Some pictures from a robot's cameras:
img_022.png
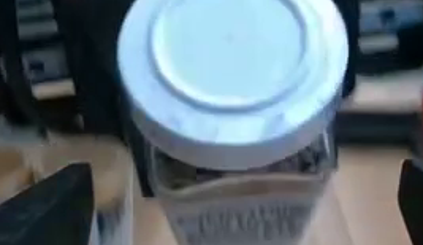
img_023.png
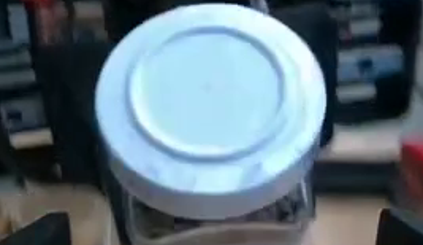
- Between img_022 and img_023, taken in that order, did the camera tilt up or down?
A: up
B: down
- A: up
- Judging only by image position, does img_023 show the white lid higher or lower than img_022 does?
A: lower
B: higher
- A: lower
